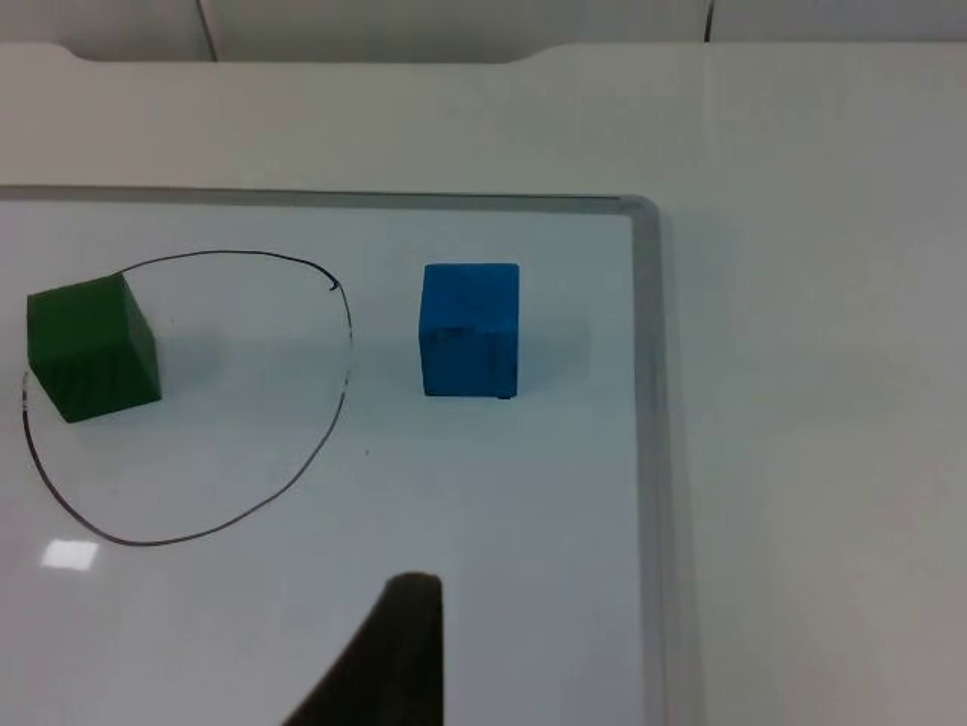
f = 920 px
- how far the green cube @ (x=95, y=348) from the blue cube @ (x=470, y=331)
Answer in a sentence.
- The segment joining the green cube @ (x=95, y=348) and the blue cube @ (x=470, y=331) has a length of 7.2 inches.
- What width must the gripper clear to close on the blue cube @ (x=470, y=331)? Tell me briefly.
- The blue cube @ (x=470, y=331) is roughly 1.9 inches across.
- Actual length of the blue cube @ (x=470, y=331), please. Answer in a sentence.
- Measured end to end, the blue cube @ (x=470, y=331) is approximately 2.7 inches.
